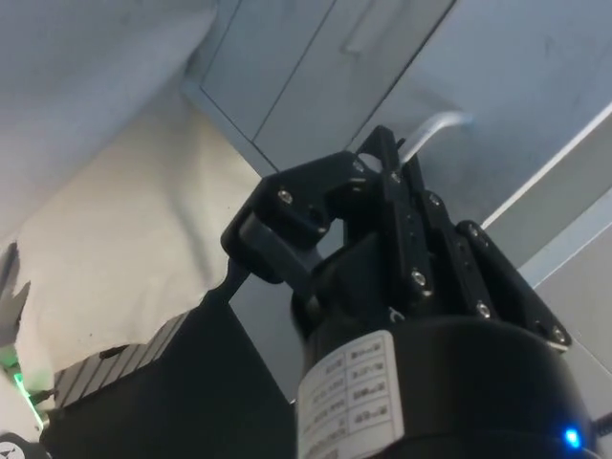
Question: What's the z-distance of the surface at (x=171, y=104) from the camera, in centimeters? A rough figure will do.
Answer: It's roughly 55 centimeters from the lens.

Question: How far is the surface at (x=292, y=52) away from the surface at (x=171, y=136), in centimeters? A rough figure will do.
Answer: My estimate is 18 centimeters.

Question: Checking: how far is the surface at (x=171, y=136) from my camera right now, in centimeters? A rough figure will do.
Answer: 59 centimeters, roughly.

